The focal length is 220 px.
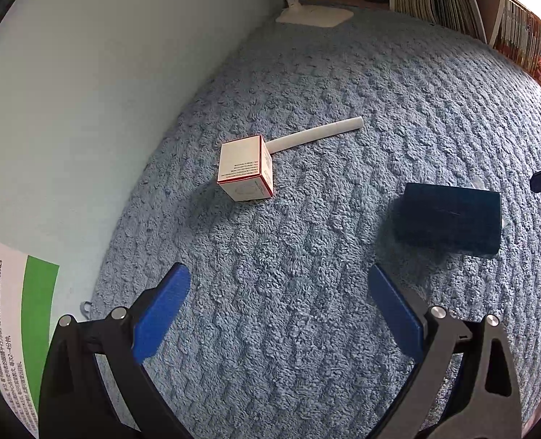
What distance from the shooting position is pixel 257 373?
0.545 ft

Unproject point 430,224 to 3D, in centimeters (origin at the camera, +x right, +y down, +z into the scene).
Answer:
(13.1, 0.6, 14.9)

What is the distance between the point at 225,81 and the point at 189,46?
90mm

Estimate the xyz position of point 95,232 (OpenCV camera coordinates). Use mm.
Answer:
(-235, 21, 230)

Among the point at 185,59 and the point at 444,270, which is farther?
the point at 185,59

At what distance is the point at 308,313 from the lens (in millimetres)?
175

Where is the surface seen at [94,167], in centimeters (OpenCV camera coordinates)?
(-21.9, -6.0, 20.6)

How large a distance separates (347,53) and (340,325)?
1.230 ft

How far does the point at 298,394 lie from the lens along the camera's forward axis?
0.152 m

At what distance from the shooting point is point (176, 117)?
0.977ft

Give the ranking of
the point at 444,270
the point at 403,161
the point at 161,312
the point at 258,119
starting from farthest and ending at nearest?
the point at 258,119 → the point at 403,161 → the point at 444,270 → the point at 161,312

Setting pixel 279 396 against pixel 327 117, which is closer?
pixel 279 396

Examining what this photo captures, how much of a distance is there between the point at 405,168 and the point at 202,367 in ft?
0.935

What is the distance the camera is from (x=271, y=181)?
21.2cm

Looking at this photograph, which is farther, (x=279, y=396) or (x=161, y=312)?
(x=279, y=396)

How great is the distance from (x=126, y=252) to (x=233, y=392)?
0.206 metres

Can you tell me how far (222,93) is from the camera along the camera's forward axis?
292 millimetres

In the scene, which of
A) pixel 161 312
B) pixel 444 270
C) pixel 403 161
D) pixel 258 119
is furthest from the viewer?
pixel 258 119

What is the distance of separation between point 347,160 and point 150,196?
0.785 feet

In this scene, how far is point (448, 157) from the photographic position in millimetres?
183

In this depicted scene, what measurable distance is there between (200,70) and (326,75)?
0.677 ft

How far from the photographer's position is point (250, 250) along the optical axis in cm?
20.5

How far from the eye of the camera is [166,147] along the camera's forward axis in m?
0.280
